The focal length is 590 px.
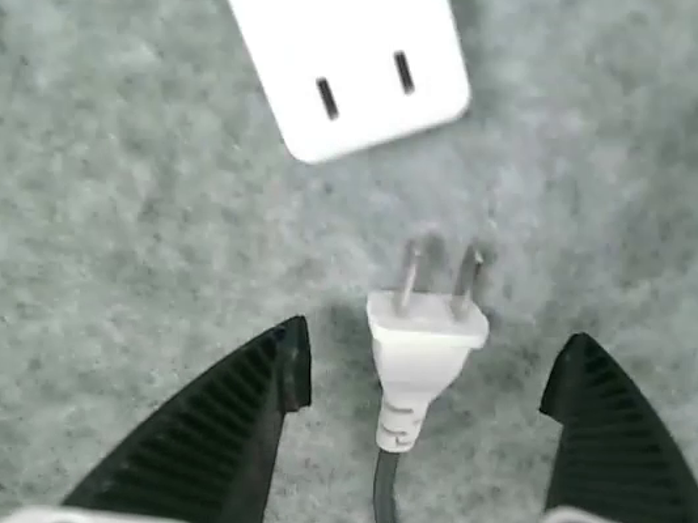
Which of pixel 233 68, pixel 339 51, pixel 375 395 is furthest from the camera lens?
pixel 375 395

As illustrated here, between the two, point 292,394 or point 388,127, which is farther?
point 292,394

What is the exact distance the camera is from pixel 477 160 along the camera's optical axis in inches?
4.41

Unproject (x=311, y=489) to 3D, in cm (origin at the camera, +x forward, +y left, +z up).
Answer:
(15.6, 1.0, -5.9)

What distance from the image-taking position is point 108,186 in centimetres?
11.7

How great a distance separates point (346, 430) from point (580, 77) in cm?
9.5

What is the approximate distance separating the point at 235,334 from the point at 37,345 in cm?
4.6

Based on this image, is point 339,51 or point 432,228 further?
point 432,228

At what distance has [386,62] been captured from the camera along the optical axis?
0.09 meters

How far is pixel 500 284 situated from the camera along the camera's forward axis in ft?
0.41

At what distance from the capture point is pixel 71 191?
11.8 cm

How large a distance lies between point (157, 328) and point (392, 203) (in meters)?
0.06

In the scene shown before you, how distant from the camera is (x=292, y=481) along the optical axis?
155 mm

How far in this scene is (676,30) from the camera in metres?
0.10

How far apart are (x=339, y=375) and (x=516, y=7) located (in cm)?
8.6

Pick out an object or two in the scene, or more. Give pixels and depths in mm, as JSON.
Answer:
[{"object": "white outlet block", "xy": [345, 37], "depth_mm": 84}, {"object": "white two-prong plug", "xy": [426, 339], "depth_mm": 113}]

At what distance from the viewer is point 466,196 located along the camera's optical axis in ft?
0.38

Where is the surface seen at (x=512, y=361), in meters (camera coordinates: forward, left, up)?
(0.134, -0.037, -0.023)
